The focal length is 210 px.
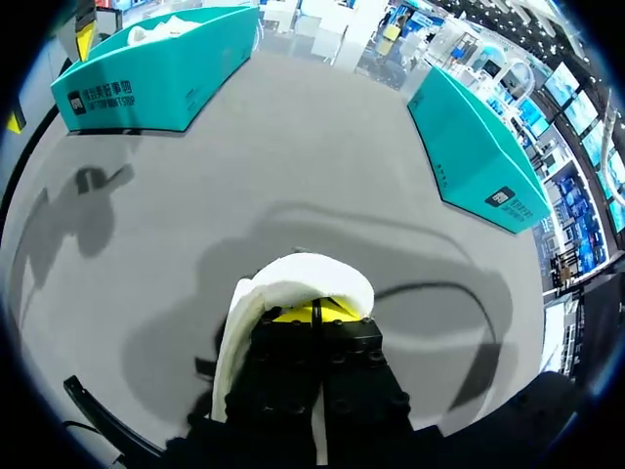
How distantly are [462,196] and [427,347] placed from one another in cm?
24.2

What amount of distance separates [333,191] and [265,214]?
8.6cm

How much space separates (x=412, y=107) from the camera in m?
0.403

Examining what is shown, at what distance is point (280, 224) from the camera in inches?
8.25

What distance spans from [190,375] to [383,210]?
28.3 centimetres

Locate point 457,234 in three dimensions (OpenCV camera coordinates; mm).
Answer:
(231, 14, 284)

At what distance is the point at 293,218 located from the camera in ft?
0.708

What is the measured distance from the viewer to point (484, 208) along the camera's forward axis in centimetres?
30.1

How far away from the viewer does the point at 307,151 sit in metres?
0.260

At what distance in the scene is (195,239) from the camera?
0.582ft

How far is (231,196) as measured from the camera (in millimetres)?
206

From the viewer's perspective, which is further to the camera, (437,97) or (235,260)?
(437,97)

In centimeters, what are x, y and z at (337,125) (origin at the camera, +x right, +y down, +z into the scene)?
(3.2, -15.9, 30.3)

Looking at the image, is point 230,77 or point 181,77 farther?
point 230,77

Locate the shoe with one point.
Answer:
(294,275)

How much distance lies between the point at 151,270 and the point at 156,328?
0.188 ft

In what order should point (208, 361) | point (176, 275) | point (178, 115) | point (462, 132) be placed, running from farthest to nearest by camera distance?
point (462, 132), point (178, 115), point (176, 275), point (208, 361)

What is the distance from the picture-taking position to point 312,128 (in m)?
0.283
